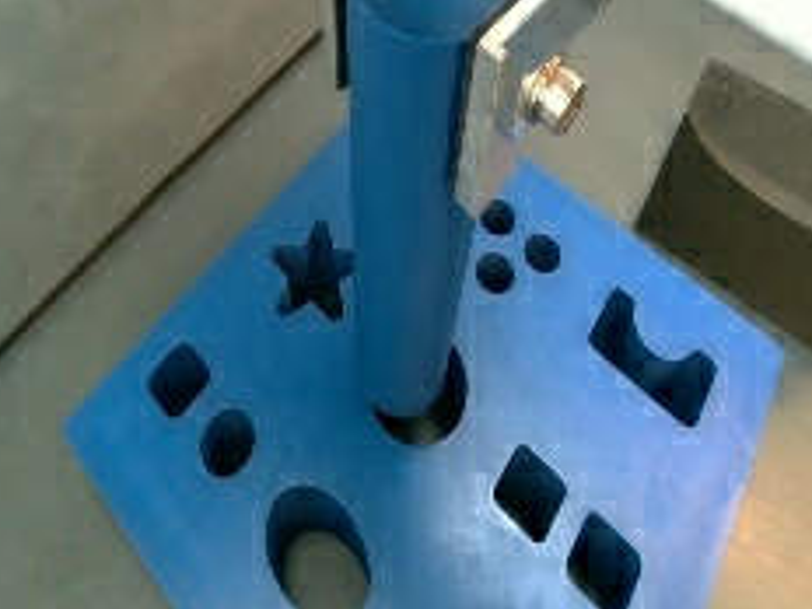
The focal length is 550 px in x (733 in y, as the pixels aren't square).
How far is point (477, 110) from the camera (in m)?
0.120
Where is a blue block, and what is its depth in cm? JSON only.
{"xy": [579, 505], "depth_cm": 21.4}
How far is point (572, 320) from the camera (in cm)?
25.3
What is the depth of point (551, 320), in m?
0.253
